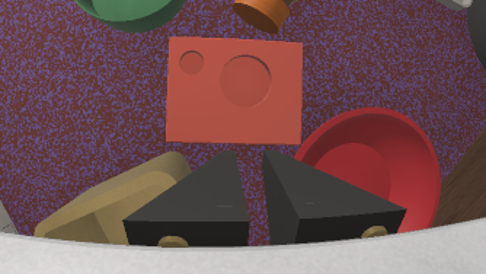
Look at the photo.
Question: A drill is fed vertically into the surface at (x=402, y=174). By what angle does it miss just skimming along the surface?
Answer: Roughly 48°.

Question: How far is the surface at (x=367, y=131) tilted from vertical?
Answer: Roughly 46°.

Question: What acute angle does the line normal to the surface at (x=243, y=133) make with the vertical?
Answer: Roughly 0°.

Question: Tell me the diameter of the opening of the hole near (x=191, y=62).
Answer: Roughly 1.2 cm.

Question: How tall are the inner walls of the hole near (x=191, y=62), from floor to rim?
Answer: Roughly 0.5 cm.

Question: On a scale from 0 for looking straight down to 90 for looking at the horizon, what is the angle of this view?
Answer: Roughly 8°.

